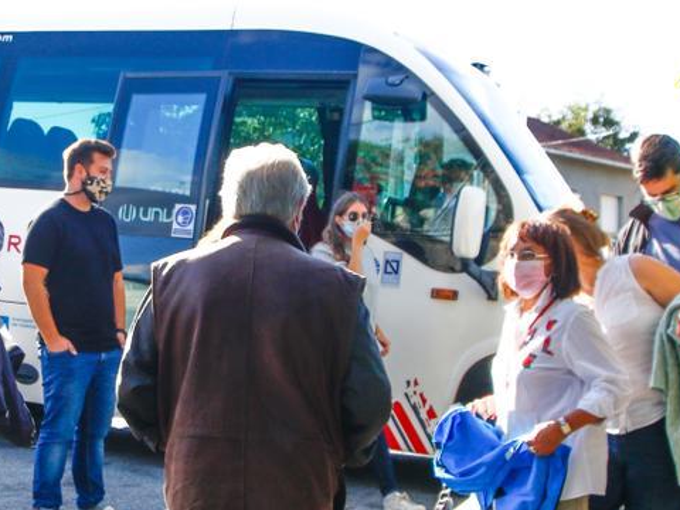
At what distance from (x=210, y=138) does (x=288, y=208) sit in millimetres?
5933

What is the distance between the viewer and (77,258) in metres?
7.10

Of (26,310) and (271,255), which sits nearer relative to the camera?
(271,255)

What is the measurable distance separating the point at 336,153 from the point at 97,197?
269 centimetres

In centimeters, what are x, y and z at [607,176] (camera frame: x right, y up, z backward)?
(731, 217, -4350)

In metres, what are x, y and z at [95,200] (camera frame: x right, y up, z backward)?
(-1.17, 0.26, -7.21)

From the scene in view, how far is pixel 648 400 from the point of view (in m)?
5.09

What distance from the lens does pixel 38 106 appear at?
10506 millimetres

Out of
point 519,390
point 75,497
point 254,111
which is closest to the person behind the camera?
point 519,390

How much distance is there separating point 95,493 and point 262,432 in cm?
377

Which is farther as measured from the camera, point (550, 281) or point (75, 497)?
point (75, 497)

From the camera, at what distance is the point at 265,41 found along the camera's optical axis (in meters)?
9.92

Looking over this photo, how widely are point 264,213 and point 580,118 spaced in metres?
46.2

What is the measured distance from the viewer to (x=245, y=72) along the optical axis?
32.4ft

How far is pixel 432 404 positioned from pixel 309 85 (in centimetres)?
217

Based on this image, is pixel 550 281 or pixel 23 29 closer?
pixel 550 281

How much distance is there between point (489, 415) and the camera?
528 centimetres

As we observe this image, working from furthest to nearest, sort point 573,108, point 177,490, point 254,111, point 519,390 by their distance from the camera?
point 573,108 → point 254,111 → point 519,390 → point 177,490

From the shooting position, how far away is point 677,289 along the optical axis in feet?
17.2

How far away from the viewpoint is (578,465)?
15.3ft

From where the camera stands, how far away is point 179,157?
1001 centimetres

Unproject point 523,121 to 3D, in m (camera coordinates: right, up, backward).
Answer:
(1.13, 0.84, -9.78)

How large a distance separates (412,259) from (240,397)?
5.49 meters
